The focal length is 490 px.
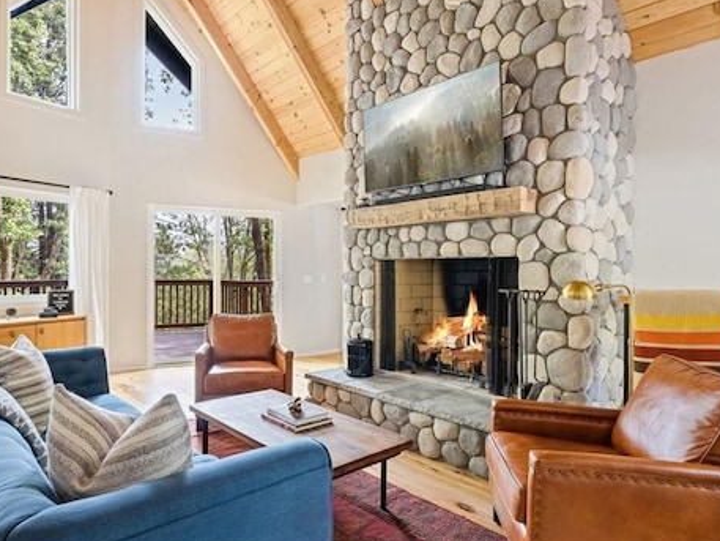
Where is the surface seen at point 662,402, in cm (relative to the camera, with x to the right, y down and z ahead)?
(117, 52, 205)

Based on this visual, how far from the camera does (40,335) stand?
13.7ft

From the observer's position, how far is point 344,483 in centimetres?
273

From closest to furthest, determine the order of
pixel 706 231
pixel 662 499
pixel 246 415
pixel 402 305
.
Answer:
pixel 662 499 → pixel 246 415 → pixel 706 231 → pixel 402 305

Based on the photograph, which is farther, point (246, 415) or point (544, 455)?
point (246, 415)

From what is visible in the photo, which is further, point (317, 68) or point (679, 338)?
point (317, 68)

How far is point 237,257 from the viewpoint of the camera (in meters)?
6.32

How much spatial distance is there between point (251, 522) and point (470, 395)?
2.51 meters

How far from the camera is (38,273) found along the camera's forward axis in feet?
15.4

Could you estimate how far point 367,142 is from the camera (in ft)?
13.4

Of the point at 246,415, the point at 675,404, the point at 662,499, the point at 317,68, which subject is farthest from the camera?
the point at 317,68

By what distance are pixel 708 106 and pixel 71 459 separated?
3.95 metres

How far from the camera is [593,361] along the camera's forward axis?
3028mm

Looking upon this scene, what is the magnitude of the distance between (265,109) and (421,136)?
10.2 feet

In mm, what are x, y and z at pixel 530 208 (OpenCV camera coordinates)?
(1020, -376, 3091)

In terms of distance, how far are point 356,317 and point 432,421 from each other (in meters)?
1.33

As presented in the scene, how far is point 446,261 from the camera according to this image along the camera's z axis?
4319mm

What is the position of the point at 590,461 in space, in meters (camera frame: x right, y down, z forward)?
(0.71, 0.60, 1.62)

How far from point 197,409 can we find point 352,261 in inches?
81.4

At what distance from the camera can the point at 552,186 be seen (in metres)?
3.05

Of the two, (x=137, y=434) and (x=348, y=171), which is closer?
(x=137, y=434)

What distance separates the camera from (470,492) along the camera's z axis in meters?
2.74

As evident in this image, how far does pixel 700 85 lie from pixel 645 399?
2318 millimetres
